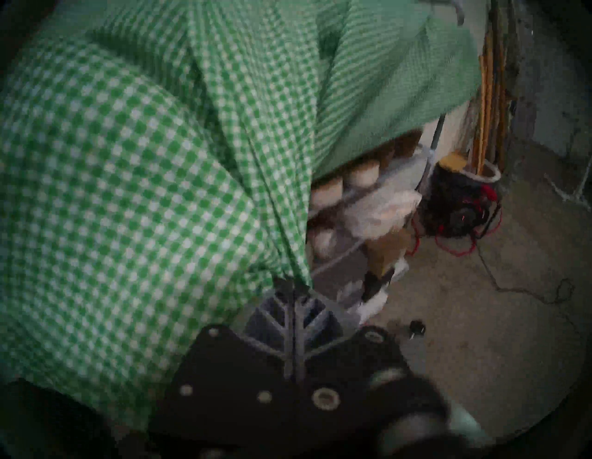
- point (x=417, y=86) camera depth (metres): 0.285
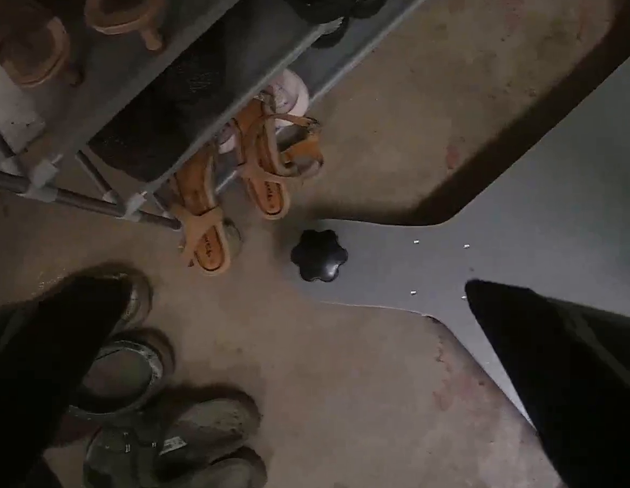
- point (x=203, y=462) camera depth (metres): 0.692
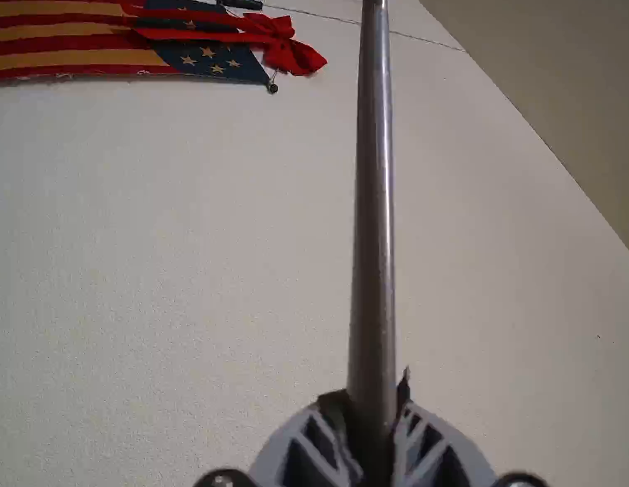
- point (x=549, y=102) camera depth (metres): 1.727
